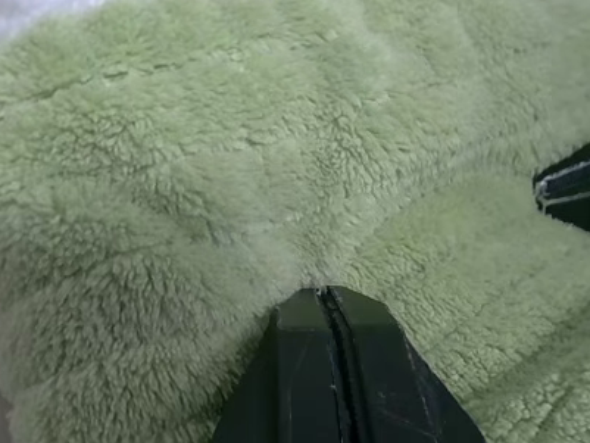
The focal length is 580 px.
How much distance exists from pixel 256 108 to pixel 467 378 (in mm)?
56

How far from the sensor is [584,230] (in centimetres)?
12.5

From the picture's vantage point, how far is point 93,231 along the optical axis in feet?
0.266

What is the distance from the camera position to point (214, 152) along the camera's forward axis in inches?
3.61

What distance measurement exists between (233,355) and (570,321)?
0.200ft

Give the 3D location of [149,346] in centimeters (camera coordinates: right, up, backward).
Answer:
(-2.1, -1.8, -8.0)

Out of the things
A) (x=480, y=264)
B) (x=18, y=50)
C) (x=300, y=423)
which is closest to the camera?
(x=300, y=423)

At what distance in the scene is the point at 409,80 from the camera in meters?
0.116

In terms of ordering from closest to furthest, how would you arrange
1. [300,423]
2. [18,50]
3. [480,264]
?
1. [300,423]
2. [18,50]
3. [480,264]

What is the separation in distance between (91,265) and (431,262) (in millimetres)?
60

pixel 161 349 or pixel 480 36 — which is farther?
pixel 480 36

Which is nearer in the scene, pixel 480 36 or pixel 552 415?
pixel 552 415

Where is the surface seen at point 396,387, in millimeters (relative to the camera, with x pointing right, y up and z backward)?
(12, -20, -68)

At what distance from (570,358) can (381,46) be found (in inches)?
2.57

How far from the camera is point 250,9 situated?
0.101m

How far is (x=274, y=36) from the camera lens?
0.337ft

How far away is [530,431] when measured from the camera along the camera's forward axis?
0.262 feet

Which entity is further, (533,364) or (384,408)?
(533,364)

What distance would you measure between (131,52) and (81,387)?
50 mm

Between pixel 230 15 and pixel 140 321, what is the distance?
53mm

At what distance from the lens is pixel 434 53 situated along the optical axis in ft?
0.396

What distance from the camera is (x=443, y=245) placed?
0.111m

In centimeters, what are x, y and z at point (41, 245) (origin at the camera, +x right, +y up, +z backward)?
(-3.5, -0.3, -7.9)
